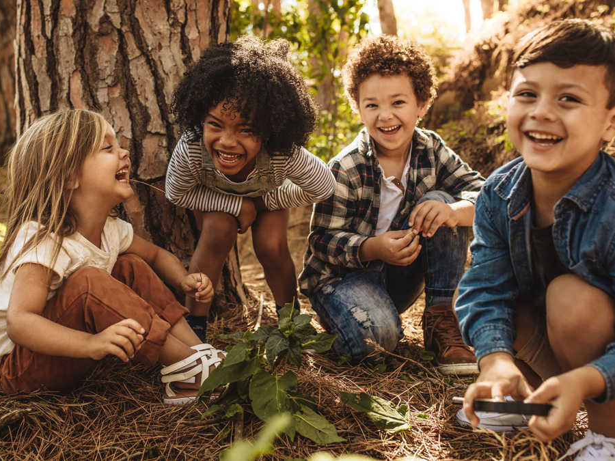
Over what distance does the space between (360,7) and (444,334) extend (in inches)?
90.8

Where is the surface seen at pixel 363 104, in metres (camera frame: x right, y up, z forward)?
(0.26, 0.59, 2.42)

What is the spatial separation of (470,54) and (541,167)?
3.54m

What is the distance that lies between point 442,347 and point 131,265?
1.36 metres

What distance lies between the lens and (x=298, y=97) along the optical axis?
6.94 feet

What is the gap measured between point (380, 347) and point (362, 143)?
938 mm

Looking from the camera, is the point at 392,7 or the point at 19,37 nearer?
the point at 19,37

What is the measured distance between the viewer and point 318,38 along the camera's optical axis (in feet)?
12.3

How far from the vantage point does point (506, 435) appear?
1647mm

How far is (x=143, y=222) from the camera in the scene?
8.16 feet

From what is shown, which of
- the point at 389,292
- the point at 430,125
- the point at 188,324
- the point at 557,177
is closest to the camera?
the point at 557,177

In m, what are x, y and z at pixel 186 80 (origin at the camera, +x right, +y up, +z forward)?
(-0.51, 0.63, 2.14)

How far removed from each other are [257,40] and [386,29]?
278 centimetres

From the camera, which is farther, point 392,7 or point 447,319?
point 392,7

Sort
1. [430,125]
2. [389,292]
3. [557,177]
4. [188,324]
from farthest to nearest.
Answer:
[430,125] > [389,292] > [188,324] > [557,177]

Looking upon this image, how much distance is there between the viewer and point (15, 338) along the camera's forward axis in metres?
1.64

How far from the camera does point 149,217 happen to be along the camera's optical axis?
2495 mm

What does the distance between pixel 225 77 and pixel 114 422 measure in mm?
1350

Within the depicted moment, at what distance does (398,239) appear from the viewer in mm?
2184

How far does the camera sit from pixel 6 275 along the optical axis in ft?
5.92

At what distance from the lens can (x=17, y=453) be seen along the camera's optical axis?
1582mm

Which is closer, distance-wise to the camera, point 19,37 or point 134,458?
point 134,458

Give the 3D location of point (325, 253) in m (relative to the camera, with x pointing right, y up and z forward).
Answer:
(0.08, -0.11, 2.40)
